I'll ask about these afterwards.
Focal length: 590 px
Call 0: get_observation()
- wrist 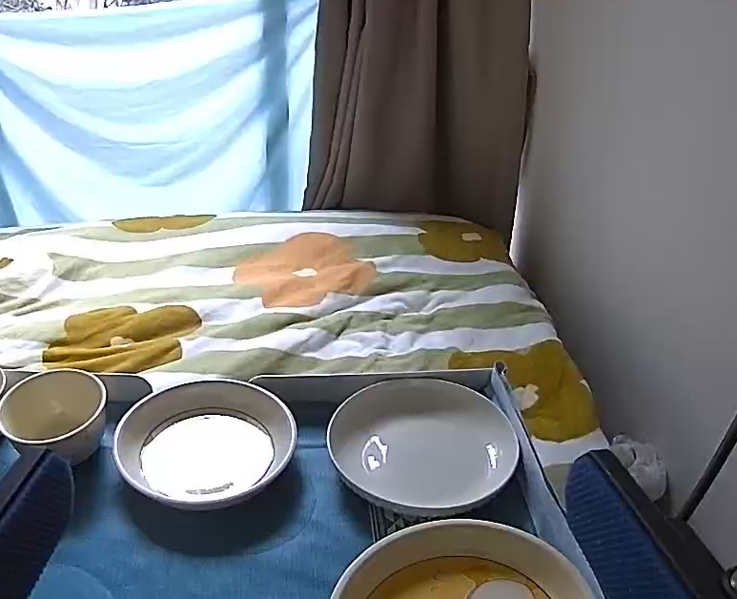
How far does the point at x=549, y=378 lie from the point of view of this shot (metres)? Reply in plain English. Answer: 0.915 meters from the camera.
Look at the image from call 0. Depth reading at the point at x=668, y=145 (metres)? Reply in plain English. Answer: That's 0.890 meters.
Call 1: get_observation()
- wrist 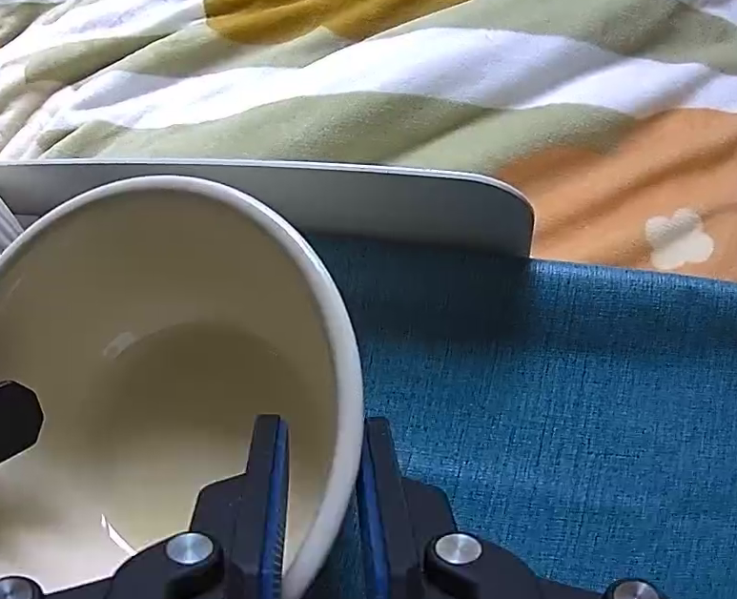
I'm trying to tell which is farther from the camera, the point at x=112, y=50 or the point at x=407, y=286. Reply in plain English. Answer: The point at x=112, y=50 is deeper.
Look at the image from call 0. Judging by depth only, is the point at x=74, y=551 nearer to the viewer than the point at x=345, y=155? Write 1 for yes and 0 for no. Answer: 1
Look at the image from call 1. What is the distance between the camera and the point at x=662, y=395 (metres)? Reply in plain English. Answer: Approximately 0.152 meters.
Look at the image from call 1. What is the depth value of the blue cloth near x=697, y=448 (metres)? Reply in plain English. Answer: Its depth is about 0.145 meters.
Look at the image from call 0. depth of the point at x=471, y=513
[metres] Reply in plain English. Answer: Close to 0.480 meters.
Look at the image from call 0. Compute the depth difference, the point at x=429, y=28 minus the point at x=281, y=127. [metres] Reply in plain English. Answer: I'd say -0.223 meters.
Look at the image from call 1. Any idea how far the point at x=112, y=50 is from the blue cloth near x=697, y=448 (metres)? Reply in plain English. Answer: I'd say 0.595 meters.
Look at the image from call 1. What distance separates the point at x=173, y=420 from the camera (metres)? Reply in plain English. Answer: Around 0.155 meters.
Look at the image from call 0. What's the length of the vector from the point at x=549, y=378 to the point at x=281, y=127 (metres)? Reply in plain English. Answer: roughly 1.099 meters
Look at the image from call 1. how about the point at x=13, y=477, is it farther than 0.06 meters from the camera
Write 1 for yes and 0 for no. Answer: 1
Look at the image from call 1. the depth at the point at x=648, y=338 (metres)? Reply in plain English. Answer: It's 0.157 meters away.
